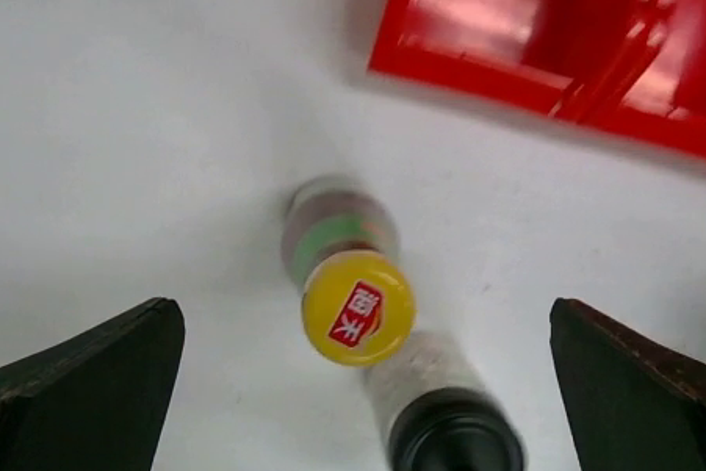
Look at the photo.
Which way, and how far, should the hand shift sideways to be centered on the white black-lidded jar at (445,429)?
Right by 3.0 cm
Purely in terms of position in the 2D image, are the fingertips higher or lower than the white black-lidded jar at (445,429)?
Higher
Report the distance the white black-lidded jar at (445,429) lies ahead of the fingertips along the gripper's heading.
~2.4 cm
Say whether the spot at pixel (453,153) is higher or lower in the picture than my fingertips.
Higher
